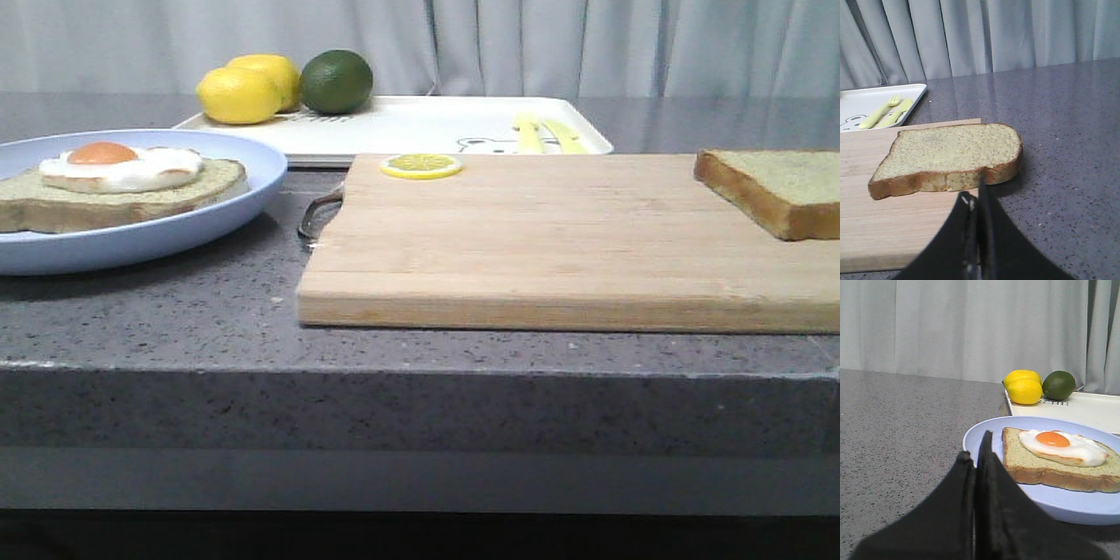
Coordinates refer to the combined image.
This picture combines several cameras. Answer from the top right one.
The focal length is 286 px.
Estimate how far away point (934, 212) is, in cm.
23.4
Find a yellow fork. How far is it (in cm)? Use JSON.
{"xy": [880, 111], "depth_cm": 51.6}
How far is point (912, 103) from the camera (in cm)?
56.4
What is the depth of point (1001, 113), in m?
0.466
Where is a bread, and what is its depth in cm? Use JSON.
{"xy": [950, 156], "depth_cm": 27.7}
